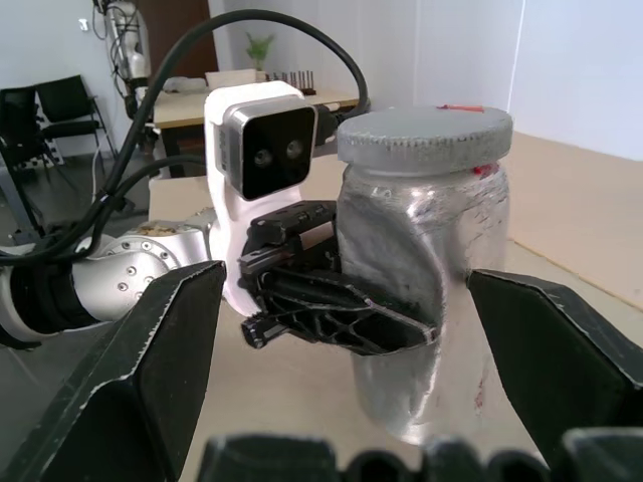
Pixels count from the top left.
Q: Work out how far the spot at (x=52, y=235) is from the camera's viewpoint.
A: 0.234m
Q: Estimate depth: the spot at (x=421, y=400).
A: 0.121m
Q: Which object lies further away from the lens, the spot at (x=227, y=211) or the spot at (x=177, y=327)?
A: the spot at (x=227, y=211)
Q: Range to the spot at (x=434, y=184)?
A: 0.101m
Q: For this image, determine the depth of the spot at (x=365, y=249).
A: 0.120m
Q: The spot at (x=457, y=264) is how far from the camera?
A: 0.107m
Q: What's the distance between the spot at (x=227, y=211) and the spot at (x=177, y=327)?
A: 0.108m
